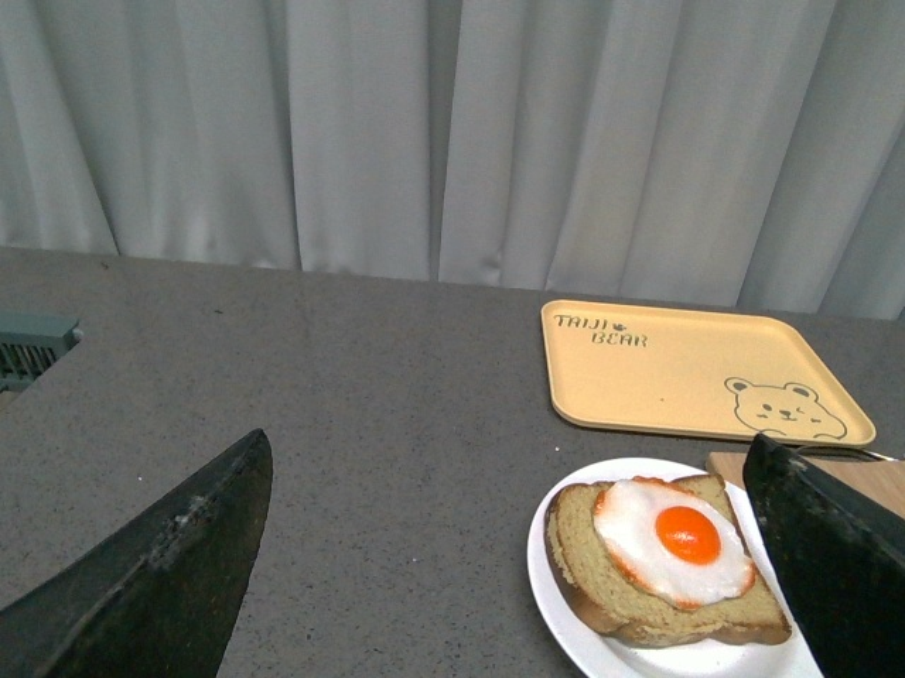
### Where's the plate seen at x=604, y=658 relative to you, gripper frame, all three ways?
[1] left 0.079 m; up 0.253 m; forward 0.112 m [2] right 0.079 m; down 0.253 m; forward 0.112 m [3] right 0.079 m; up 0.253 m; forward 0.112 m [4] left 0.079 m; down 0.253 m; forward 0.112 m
2

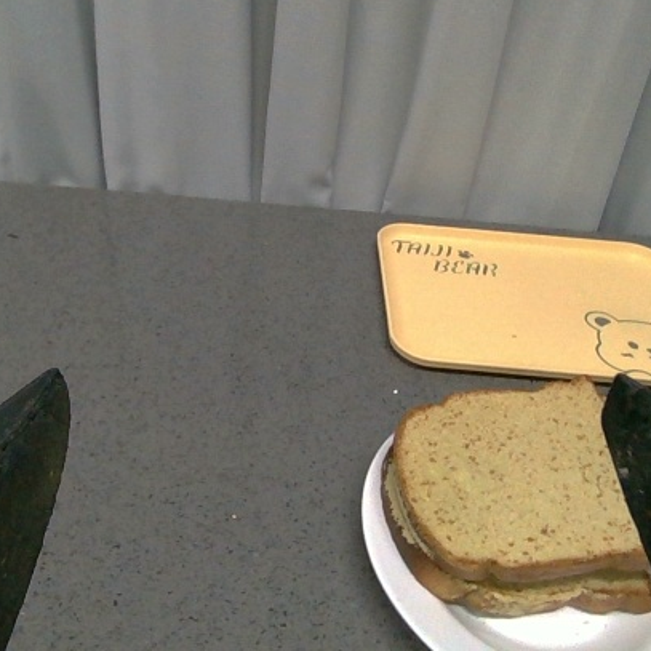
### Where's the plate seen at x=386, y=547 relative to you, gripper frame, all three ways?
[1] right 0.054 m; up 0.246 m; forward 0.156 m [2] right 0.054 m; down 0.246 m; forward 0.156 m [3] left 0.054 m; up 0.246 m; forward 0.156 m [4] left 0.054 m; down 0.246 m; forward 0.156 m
2

